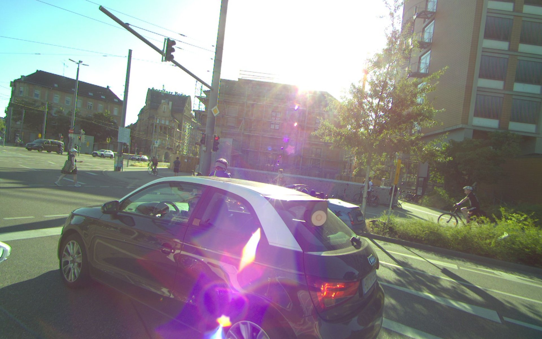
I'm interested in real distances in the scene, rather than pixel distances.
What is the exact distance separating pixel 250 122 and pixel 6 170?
27398 mm

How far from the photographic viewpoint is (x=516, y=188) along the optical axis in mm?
24458

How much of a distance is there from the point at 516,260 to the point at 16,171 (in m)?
22.0

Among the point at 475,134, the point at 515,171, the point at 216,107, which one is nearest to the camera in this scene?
the point at 216,107

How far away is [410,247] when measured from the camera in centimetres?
845

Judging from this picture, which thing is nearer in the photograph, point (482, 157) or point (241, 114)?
point (482, 157)

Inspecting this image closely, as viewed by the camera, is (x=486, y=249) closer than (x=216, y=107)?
Yes

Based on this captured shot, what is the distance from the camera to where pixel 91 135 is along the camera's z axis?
7371 centimetres

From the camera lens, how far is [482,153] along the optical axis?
23.1m

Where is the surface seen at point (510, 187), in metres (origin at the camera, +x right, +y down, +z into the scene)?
(21.39, 0.91, 25.02)

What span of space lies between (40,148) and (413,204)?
50.3 metres

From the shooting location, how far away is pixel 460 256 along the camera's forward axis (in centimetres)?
792

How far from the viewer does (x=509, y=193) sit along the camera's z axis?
2506 cm

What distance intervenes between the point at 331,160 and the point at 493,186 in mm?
17294

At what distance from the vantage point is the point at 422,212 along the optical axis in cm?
1925

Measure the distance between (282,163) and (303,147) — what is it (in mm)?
3752

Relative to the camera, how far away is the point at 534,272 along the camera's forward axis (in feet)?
23.4

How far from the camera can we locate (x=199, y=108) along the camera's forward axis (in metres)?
39.9

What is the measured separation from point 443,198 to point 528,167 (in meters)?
7.62

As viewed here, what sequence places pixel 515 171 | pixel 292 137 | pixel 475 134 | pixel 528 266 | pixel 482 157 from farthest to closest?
pixel 292 137
pixel 475 134
pixel 515 171
pixel 482 157
pixel 528 266

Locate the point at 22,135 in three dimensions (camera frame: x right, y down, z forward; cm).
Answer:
(-5442, -881, 6069)

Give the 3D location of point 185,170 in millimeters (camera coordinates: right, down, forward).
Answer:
(-10942, -810, 35279)

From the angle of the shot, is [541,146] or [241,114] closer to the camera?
[541,146]
